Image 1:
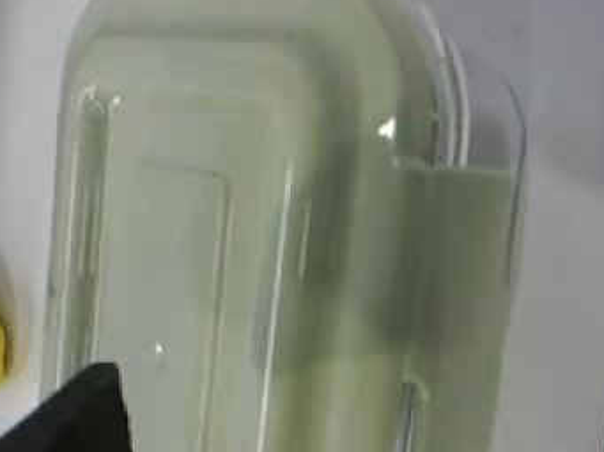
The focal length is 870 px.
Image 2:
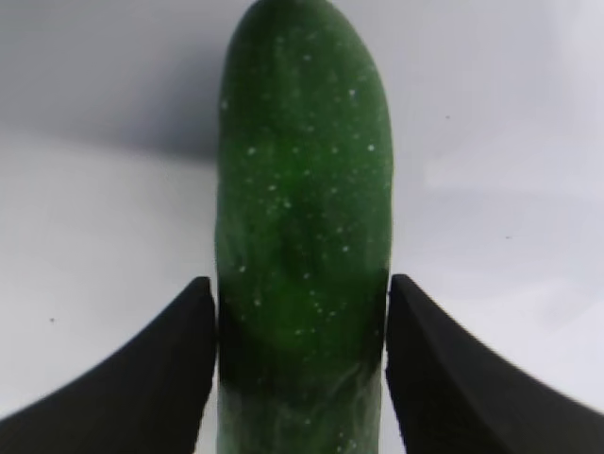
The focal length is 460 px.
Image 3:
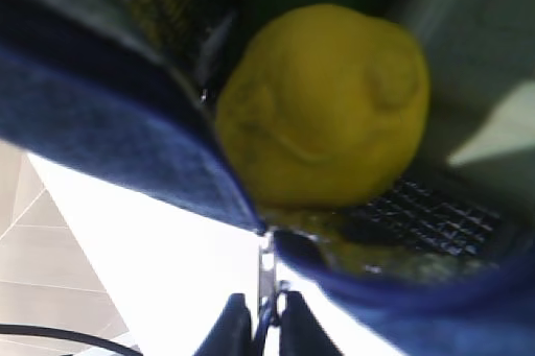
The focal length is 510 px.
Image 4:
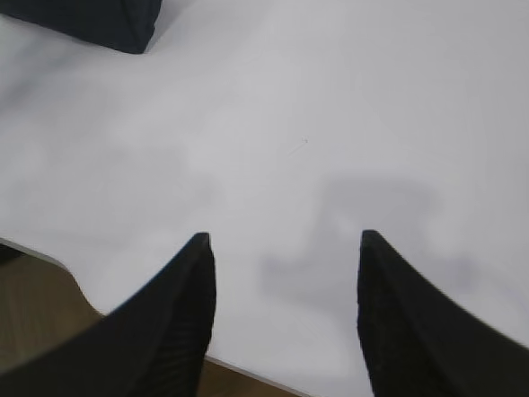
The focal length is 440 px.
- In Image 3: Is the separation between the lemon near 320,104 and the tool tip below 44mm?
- no
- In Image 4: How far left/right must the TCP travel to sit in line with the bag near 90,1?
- 176mm to the left
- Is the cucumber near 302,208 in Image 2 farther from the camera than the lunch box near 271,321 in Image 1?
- no
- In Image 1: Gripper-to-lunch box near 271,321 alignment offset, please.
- 14mm to the left / 4mm up
